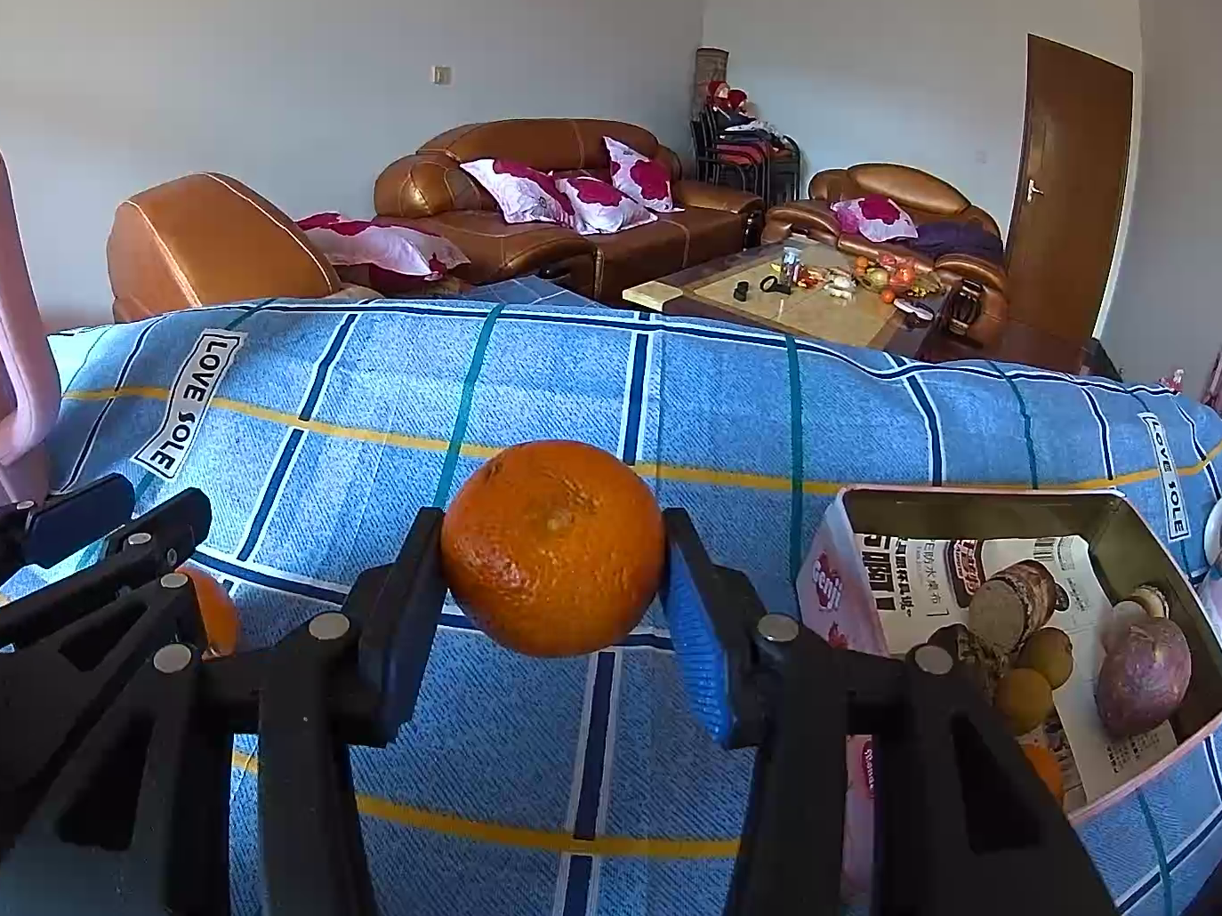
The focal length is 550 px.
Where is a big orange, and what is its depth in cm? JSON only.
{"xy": [553, 548], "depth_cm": 9.2}
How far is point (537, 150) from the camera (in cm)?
254.6
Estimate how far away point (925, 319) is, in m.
1.401
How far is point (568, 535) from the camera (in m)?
0.094
